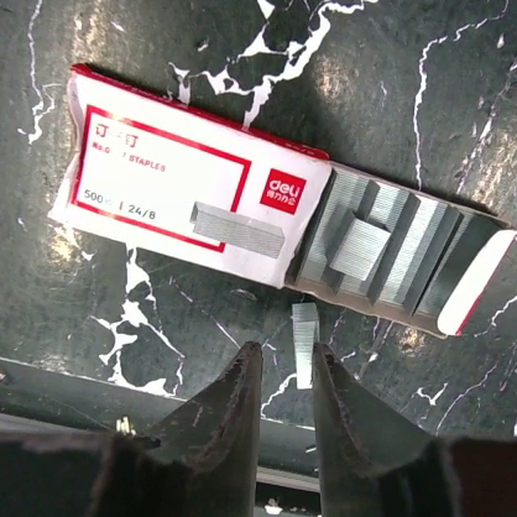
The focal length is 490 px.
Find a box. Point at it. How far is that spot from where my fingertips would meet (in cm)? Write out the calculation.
Where the fingertips would meet: pixel (288, 359), depth ≈ 14.9 cm
Box: pixel (167, 178), depth ≈ 12.6 cm
Ahead = object depth - fingertip depth = 12.6 - 14.9 = -2.3 cm
Right of the fingertips ≈ -3.1 cm
Down from the fingertips ≈ -5.0 cm
Straight-line distance = sqrt(ahead^2 + right^2 + down^2) = sqrt((-2.3)^2 + (-3.1)^2 + (-5.0)^2) = 6.3 cm
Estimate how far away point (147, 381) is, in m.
0.169
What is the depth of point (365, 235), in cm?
14.0
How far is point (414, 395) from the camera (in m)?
0.178
